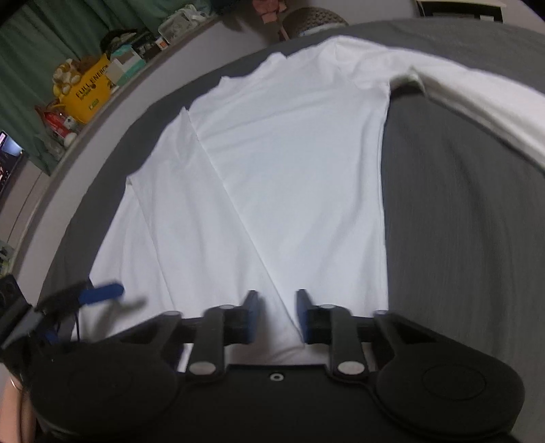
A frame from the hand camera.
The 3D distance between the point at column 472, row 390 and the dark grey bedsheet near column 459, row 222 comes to 12 centimeters.
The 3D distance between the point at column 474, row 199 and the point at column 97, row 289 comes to 34 centimeters.
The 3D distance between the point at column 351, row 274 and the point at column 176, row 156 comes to 33 centimeters.
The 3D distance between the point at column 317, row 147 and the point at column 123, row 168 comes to 51 centimeters.
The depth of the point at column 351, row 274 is 16 centimeters.
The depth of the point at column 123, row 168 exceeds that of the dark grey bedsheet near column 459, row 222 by 38 centimeters.
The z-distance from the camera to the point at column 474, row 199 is 13 centimeters.
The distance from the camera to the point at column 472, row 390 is 4 centimeters.
